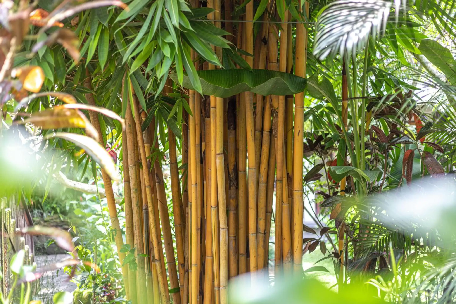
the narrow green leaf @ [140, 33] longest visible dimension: 0.34 meters
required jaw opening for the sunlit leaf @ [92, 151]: 0.05 meters
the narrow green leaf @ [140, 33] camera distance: 2.72 meters
